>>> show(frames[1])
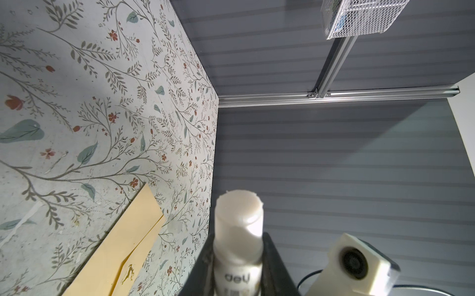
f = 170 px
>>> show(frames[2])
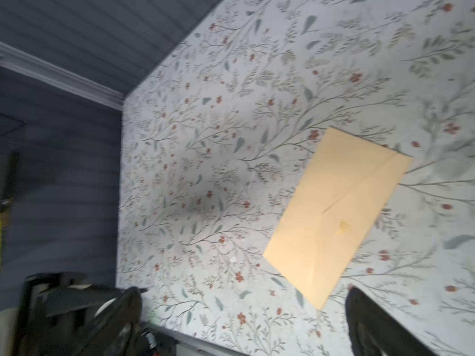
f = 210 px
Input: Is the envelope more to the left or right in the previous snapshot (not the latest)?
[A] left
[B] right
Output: [A]
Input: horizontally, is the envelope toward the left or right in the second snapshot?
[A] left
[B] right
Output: [B]
